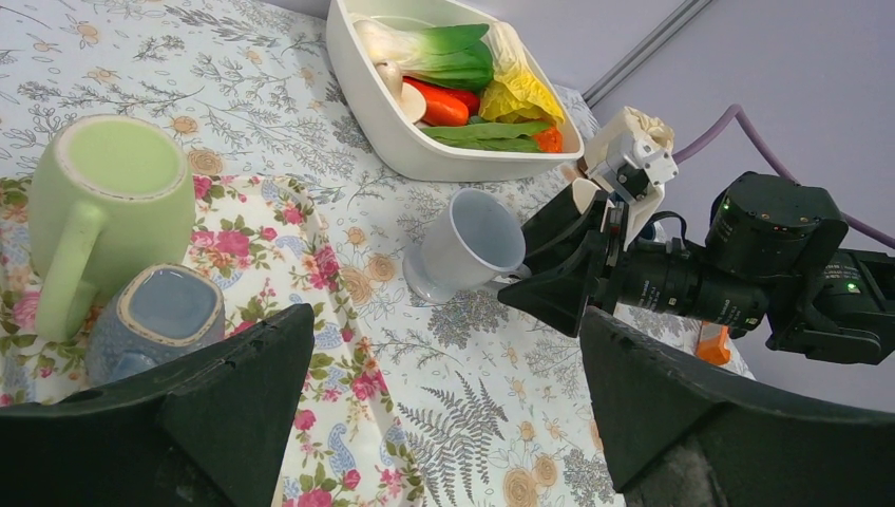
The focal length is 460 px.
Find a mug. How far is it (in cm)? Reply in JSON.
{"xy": [442, 259], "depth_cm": 40.1}
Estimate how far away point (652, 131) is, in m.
0.755
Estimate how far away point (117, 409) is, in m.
0.063
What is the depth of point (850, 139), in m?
0.735
